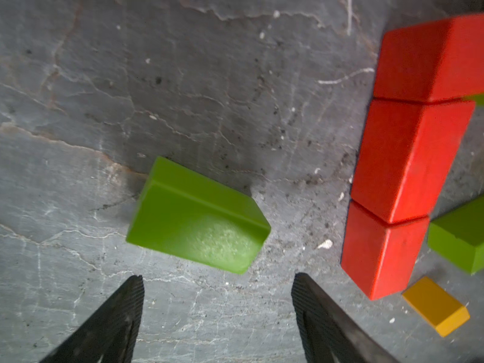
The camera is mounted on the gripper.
- gap fingertips the loose green bar: 36 mm.
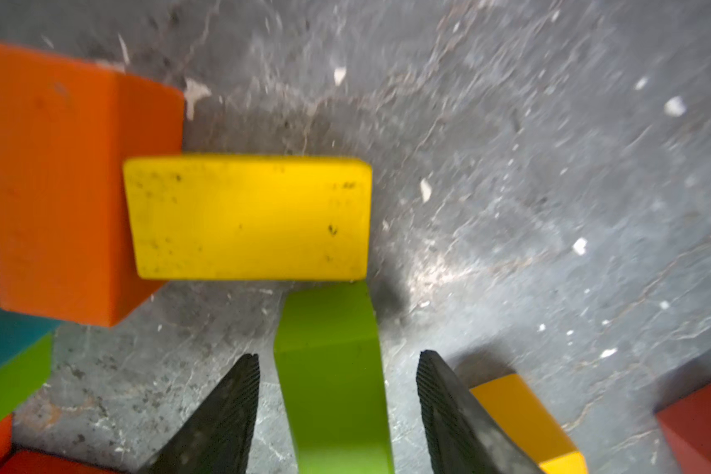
- gap fingertips the orange block at (52, 182): 92 mm.
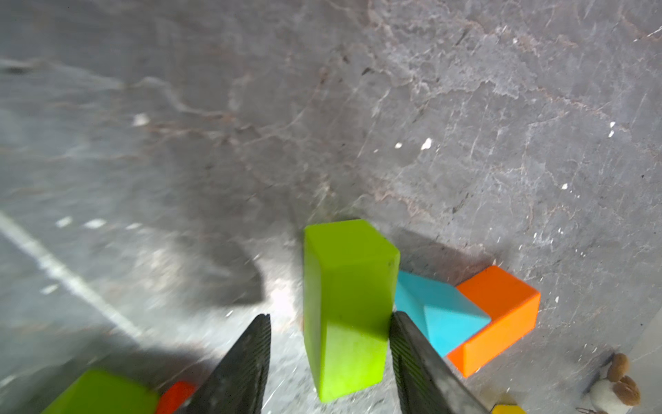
- gap fingertips the upright green block at (349, 305): 21 mm.
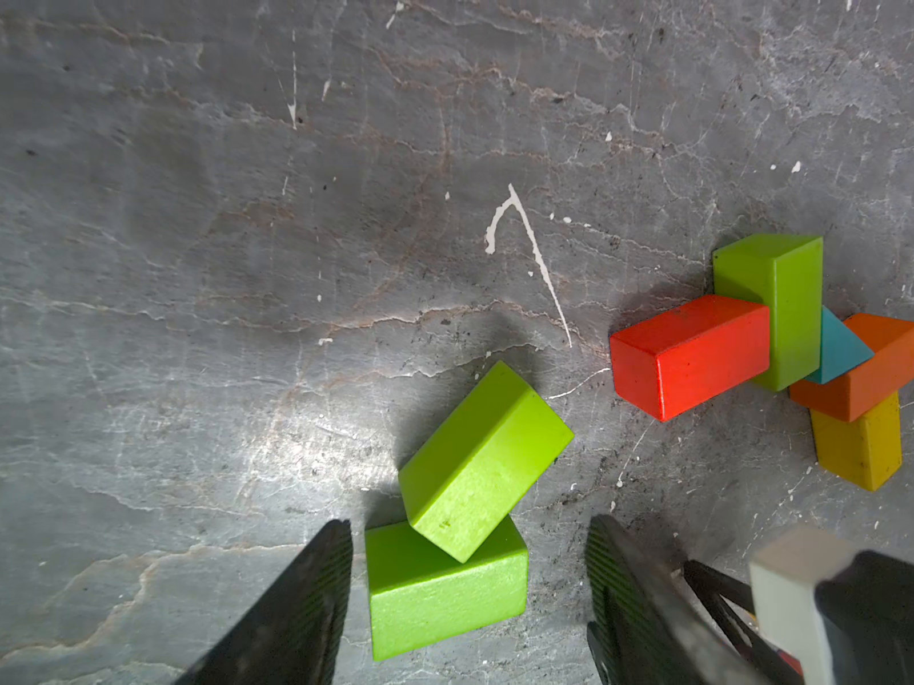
- gap fingertips the orange bar at (866, 368): 226 mm.
